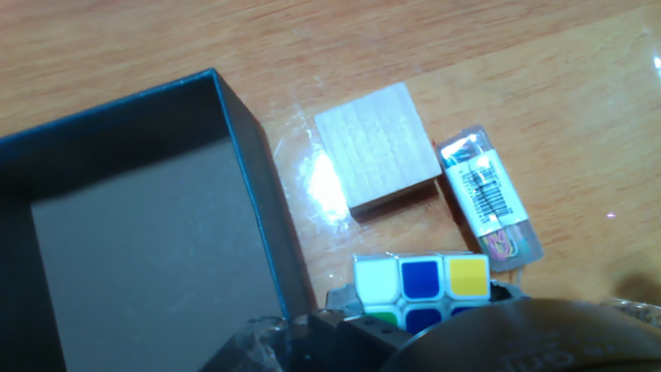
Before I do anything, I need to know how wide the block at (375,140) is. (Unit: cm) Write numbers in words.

five centimetres

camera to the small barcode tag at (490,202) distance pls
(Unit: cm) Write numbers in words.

twenty-two centimetres

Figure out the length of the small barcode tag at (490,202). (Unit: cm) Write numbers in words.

three centimetres

